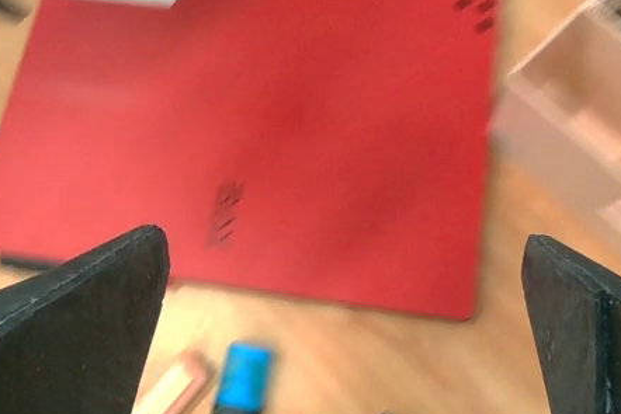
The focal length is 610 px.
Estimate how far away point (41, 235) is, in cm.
35.7
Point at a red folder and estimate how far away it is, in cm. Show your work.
Pixel: (259, 115)
Endpoints: (16, 81), (486, 147)
Apparent size = √((486 − 16)² + (147 − 81)²) = 475 px
Real size ≈ 30.3 cm
Distance = focal length × real size / apparent size = 610 × 30.3 / 475 = 38.9 cm
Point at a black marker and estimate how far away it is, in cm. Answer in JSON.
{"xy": [250, 358], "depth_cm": 33.9}
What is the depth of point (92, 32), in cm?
39.6
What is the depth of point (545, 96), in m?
0.391
